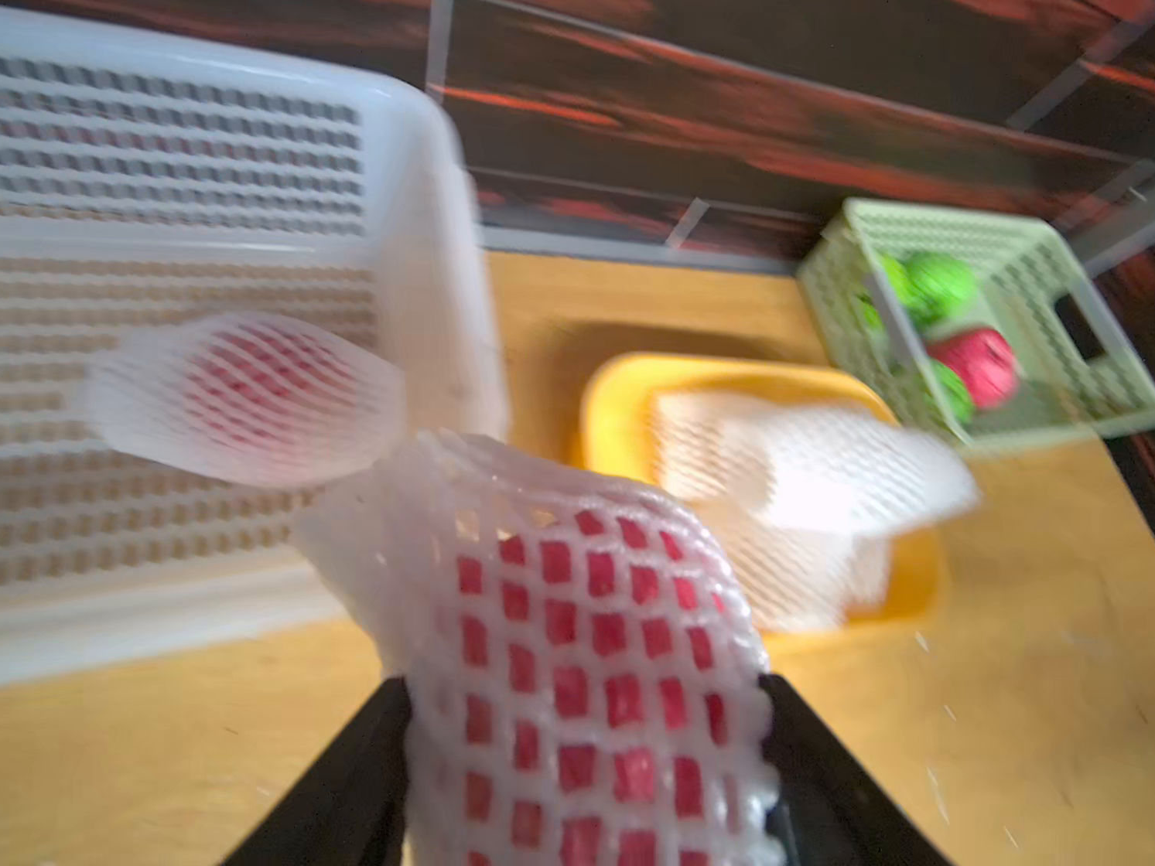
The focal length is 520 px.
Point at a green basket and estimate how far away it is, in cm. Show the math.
Pixel: (1077, 397)
Opposite edges: (815, 314), (1135, 351)
Size in pixels = √((1135 − 815)² + (351 − 314)²) = 322 px
Real size ≈ 30.4 cm
Distance from the camera = focal length × real size ÷ size in pixels = 520 × 30.4 ÷ 322 = 49.1 cm
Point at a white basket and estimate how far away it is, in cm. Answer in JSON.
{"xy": [71, 184], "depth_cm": 27.3}
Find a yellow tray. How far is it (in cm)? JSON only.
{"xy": [623, 387], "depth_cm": 31.9}
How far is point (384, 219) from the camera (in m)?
0.334
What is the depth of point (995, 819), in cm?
35.1
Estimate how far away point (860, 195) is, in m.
0.449
